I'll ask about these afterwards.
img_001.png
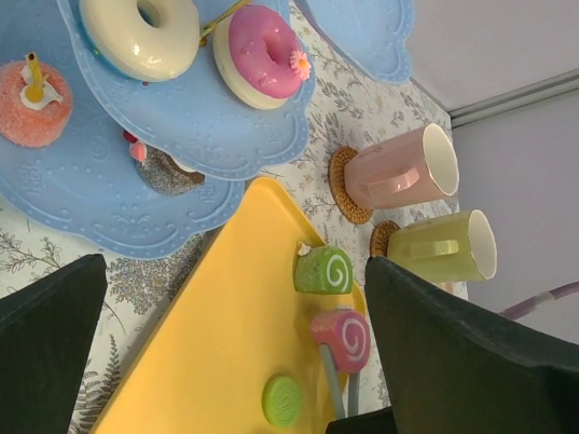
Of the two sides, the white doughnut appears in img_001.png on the left.
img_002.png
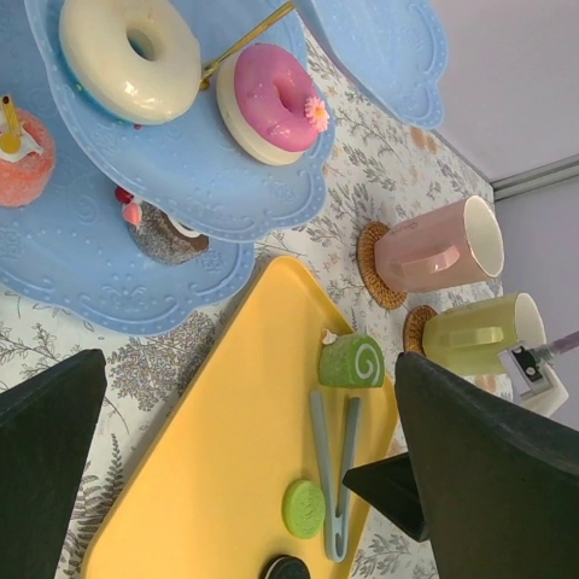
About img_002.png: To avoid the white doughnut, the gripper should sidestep right.
